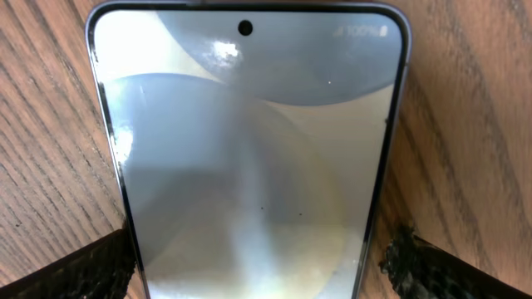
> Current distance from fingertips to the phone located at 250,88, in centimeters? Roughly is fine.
About 6cm
